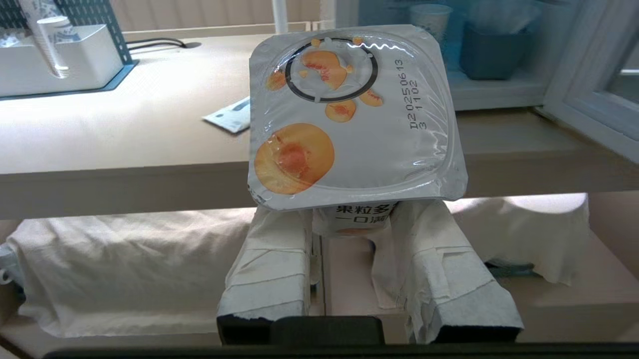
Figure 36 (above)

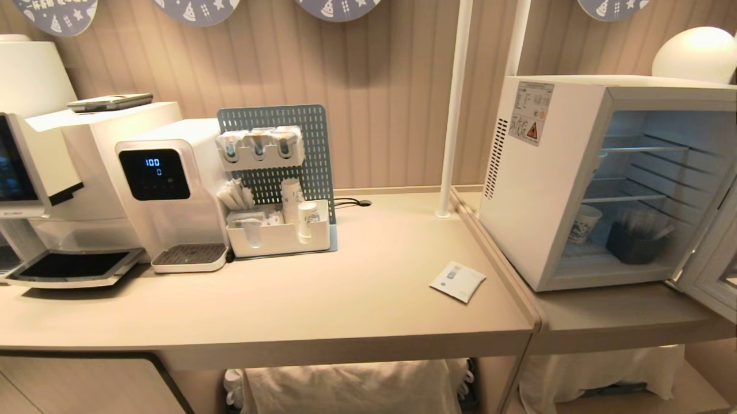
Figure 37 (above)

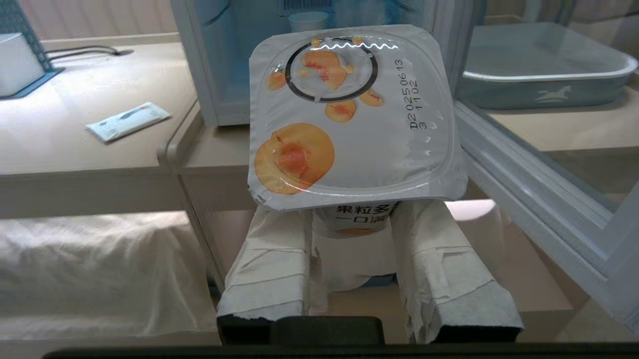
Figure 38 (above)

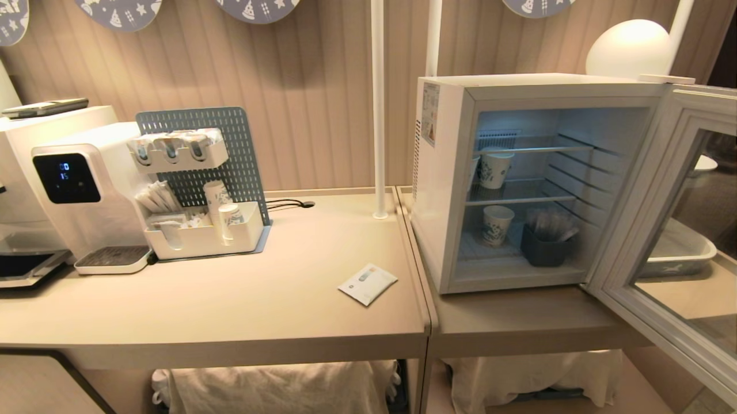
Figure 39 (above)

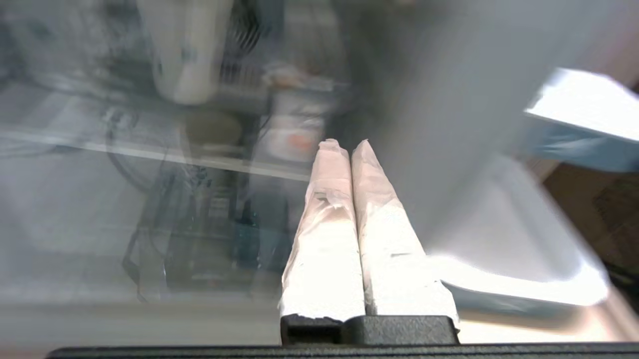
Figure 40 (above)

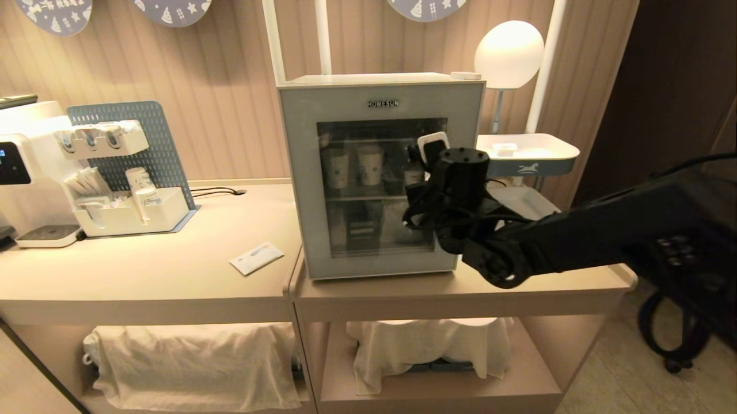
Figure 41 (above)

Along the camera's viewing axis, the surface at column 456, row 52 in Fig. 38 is 416 mm out.
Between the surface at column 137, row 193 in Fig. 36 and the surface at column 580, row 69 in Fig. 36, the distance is 691 mm.
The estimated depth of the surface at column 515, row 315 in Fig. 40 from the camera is 462 mm.
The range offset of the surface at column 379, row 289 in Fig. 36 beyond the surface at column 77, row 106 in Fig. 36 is 191 mm.
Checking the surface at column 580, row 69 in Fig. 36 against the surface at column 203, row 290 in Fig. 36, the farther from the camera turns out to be the surface at column 203, row 290 in Fig. 36.
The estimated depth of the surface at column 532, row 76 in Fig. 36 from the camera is 540 mm.
